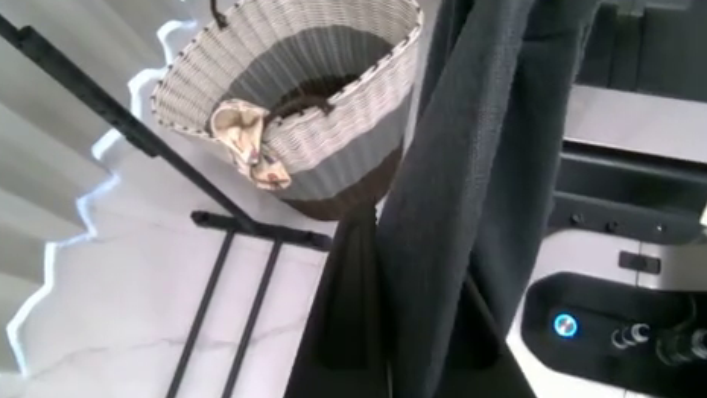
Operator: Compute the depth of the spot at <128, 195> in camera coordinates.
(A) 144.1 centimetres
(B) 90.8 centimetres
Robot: A
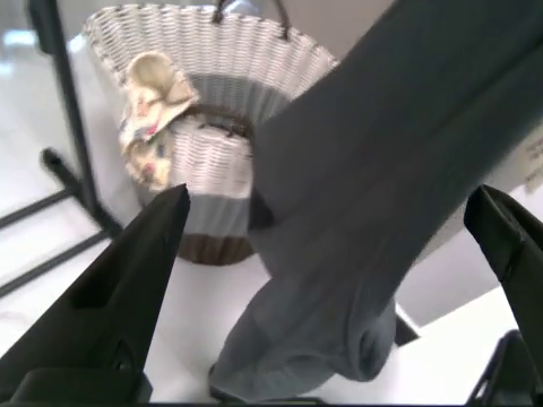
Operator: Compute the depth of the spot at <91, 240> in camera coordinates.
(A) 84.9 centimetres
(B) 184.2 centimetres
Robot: A
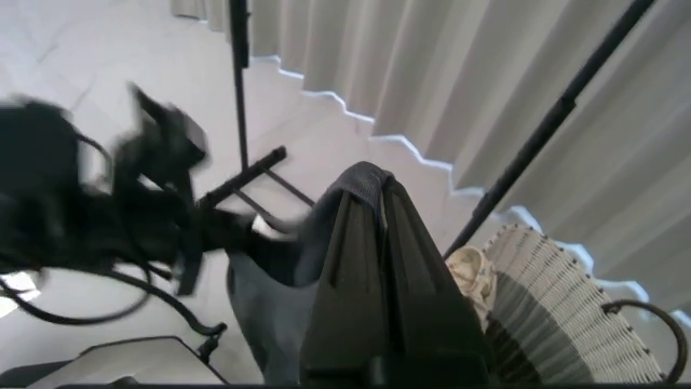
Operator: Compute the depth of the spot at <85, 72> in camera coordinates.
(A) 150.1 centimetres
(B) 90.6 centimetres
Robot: A
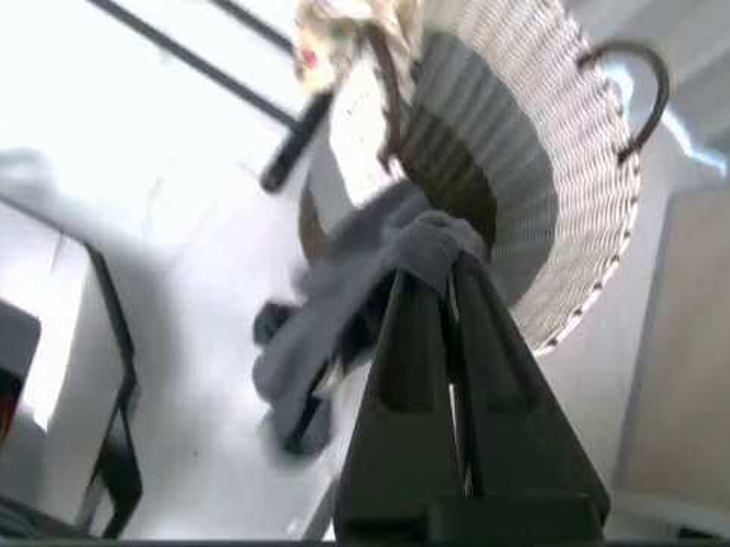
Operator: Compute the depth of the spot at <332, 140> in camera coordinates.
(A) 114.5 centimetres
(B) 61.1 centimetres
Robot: B
